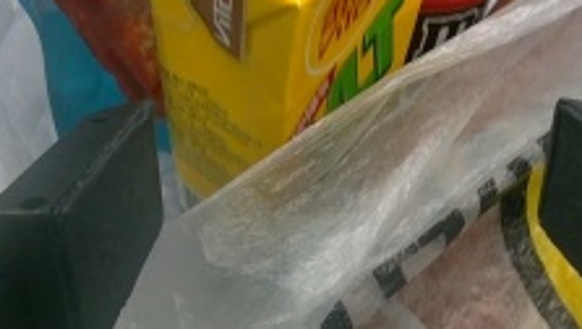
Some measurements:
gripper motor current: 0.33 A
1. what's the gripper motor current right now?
0.33 A
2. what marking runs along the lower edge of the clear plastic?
There's a broken band of black and whitish blocks running diagonally.
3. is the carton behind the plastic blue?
No, it's yellow.
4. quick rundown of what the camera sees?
Close-up of packaged goods crowded together, with dark gripper jaws at the left and right edges. A cloudy clear plastic sheet or bag cuts diagonally across the front. Behind it there's bright packaging, with some blue and red at the upper left.
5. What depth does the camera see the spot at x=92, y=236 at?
8.1 centimetres
